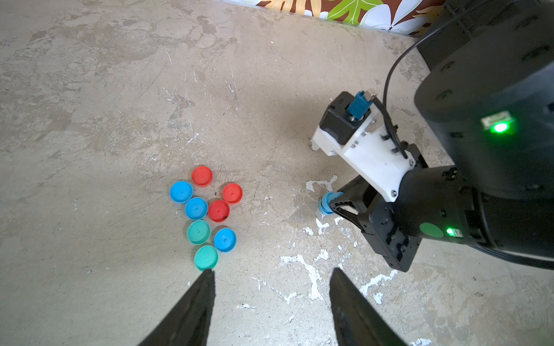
Question: Estimate how far from the lens the small round blue plastic cap at (x=226, y=237) is. No need to be exact. Don't use digits.
Answer: two hundred thirty-five millimetres

Question: Please check if the small round blue plastic cap at (x=226, y=237)'s width goes beyond 40 millimetres. (yes/no)
Answer: no

